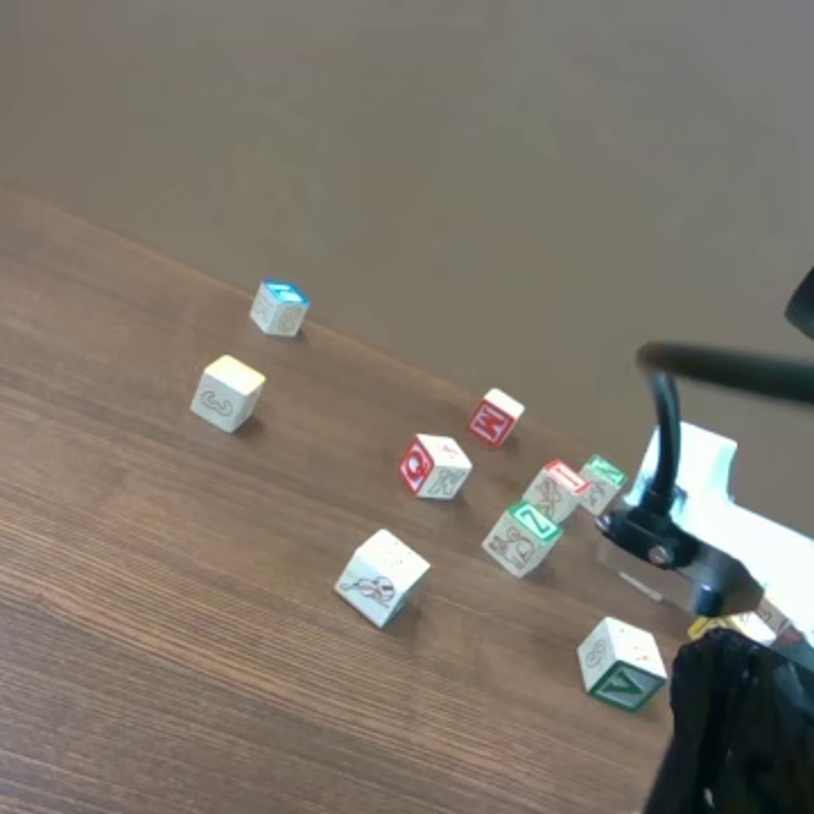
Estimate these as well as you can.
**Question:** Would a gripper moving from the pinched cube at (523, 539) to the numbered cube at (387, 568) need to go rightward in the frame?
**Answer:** no

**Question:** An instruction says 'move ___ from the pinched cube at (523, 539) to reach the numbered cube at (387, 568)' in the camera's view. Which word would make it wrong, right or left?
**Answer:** right

